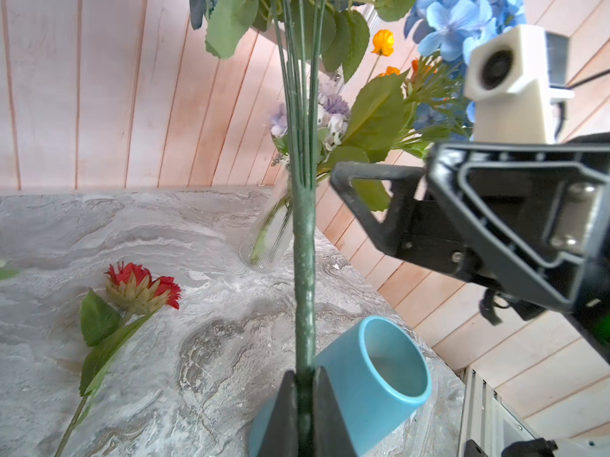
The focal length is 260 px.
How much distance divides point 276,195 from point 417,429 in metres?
0.451

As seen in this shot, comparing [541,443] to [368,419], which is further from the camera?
[541,443]

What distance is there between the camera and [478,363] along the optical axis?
2.132ft

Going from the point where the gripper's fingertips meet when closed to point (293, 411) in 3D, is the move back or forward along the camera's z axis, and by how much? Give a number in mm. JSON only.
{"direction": "back", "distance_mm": 22}

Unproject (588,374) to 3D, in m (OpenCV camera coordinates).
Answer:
(0.602, 0.290, 0.538)

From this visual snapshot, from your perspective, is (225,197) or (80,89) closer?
(80,89)

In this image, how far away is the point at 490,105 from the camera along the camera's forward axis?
16.4 centimetres

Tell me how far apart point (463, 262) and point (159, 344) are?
1.160 ft

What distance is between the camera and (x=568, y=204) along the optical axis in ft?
0.357

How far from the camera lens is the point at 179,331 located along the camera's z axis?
0.352m

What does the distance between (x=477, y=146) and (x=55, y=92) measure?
0.529 meters

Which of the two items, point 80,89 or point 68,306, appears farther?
point 80,89

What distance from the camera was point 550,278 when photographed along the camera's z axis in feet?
0.359

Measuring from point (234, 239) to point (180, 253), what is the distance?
0.390 feet

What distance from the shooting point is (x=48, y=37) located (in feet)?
1.115

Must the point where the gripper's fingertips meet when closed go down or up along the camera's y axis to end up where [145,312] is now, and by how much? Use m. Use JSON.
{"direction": "down", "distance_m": 0.043}

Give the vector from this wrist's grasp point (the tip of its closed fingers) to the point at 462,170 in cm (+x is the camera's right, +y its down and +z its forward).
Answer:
(6.3, -7.4, 0.8)

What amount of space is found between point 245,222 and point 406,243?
473 mm

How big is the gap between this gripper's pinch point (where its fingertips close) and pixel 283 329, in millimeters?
368

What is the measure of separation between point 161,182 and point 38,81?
24.6cm

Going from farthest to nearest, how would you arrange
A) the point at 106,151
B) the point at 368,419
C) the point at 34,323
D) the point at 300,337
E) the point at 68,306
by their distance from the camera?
1. the point at 106,151
2. the point at 68,306
3. the point at 34,323
4. the point at 368,419
5. the point at 300,337

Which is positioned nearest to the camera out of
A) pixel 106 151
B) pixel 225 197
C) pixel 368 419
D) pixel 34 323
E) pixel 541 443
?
pixel 368 419

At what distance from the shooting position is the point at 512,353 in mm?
608

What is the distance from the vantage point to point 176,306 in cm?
33.3

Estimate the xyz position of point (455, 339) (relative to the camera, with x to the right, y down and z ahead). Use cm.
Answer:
(39.7, 27.7, 67.3)

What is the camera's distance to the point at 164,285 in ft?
1.033

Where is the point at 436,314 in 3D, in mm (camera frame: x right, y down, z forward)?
(357, 220, 691)
